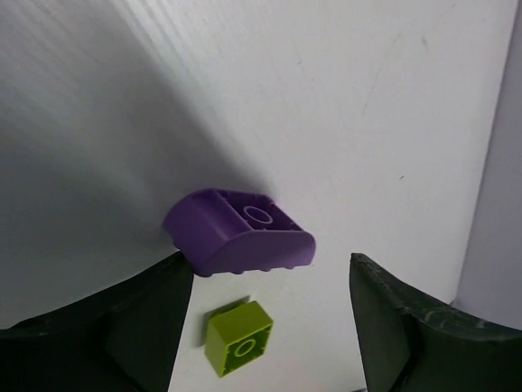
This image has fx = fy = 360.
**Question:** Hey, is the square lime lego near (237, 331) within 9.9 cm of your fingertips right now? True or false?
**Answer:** true

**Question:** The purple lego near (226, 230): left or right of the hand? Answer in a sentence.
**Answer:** I'd say left.

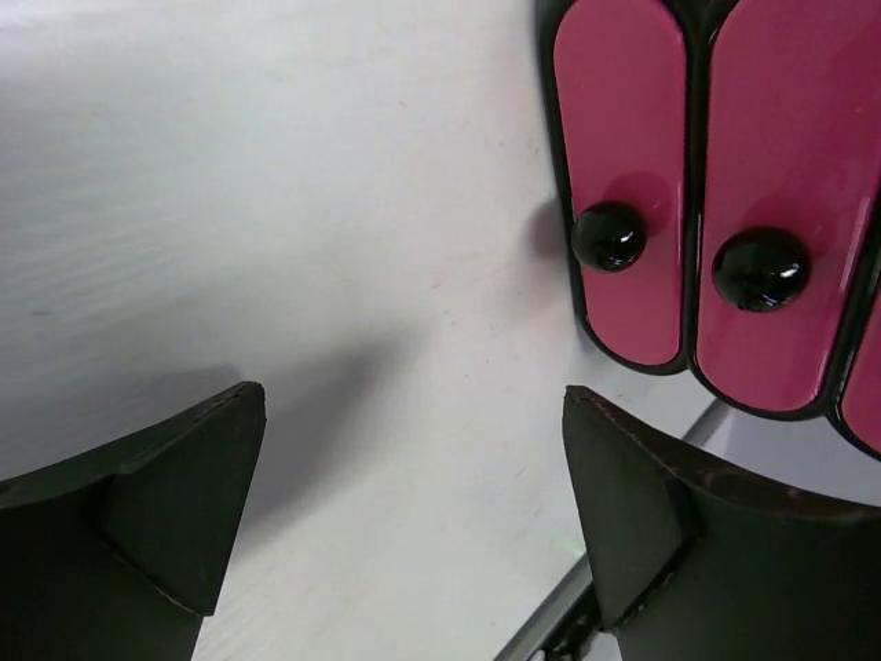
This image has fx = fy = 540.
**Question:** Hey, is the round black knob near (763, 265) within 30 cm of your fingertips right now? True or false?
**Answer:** true

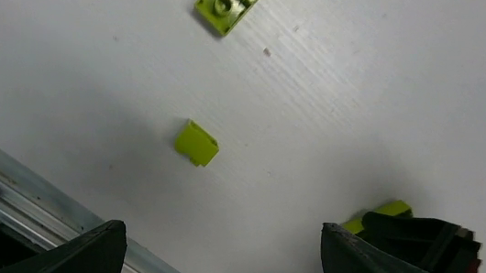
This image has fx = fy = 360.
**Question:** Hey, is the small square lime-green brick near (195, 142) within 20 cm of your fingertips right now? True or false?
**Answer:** true

